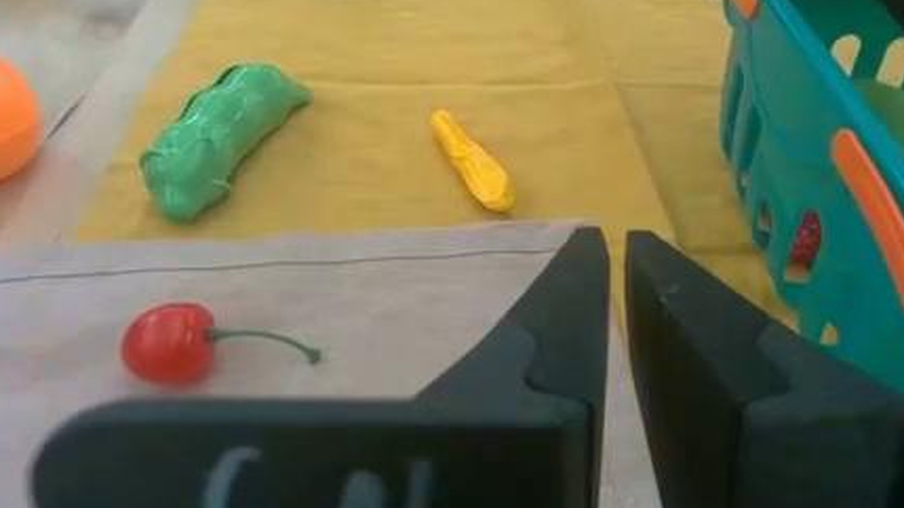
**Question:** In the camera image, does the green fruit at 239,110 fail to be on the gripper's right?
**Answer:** Yes.

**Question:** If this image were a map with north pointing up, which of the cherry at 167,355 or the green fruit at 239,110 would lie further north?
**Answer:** The green fruit.

